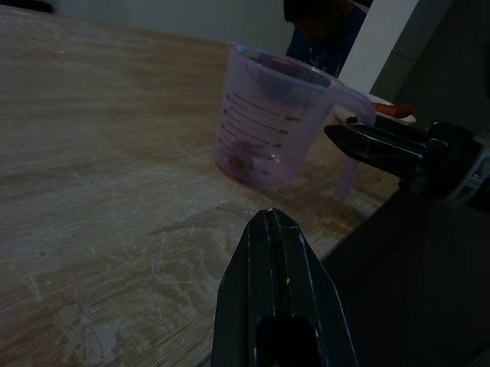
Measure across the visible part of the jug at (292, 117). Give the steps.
Real size ~ 12.3 cm
Edge pixels: (275, 184), (306, 64)
Apparent size = sqrt((306 - 275)**2 + (184 - 64)**2) = 124 px
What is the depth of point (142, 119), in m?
0.326
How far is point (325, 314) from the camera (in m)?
0.065
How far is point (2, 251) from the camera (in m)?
0.154
